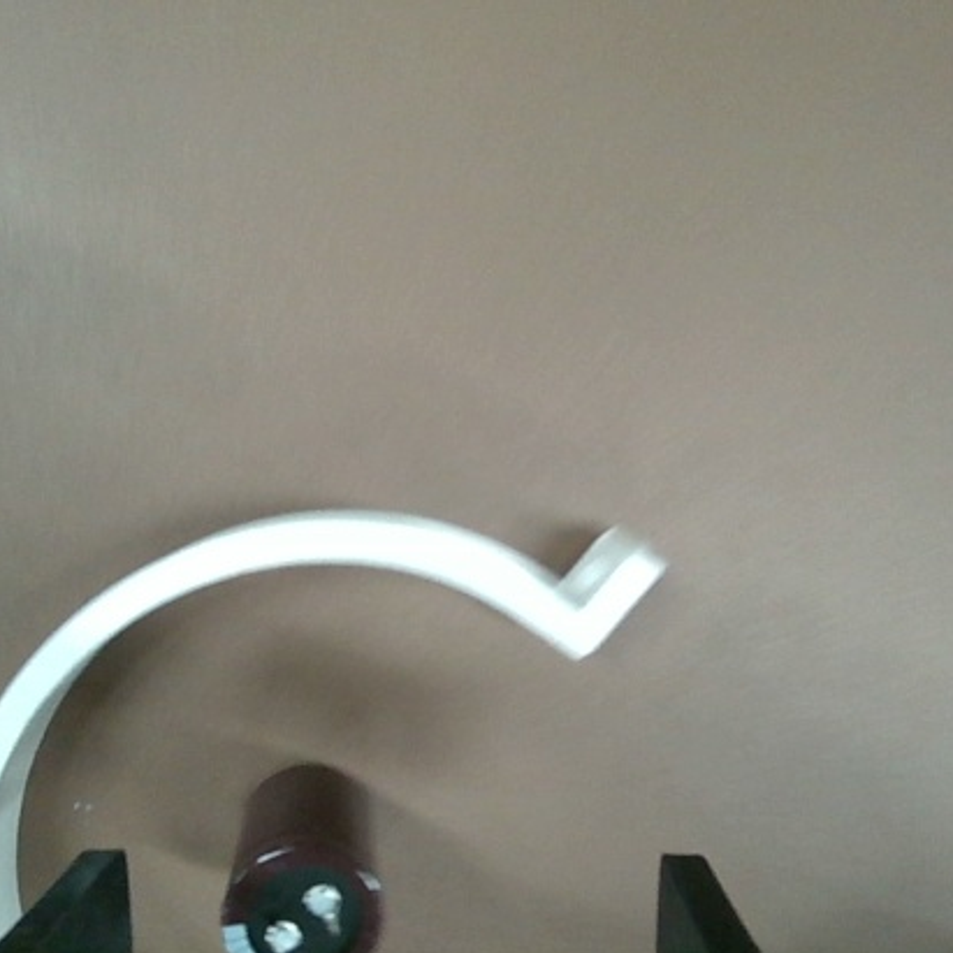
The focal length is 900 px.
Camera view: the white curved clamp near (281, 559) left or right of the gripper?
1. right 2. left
2
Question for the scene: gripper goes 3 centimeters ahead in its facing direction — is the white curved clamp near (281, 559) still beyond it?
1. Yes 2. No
2
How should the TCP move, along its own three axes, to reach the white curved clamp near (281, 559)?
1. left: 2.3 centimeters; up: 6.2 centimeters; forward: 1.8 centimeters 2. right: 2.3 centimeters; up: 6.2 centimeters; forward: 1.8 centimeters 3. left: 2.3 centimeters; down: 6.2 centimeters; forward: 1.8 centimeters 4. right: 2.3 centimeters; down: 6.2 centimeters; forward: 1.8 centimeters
1
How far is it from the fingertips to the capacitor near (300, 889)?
1.8 centimeters
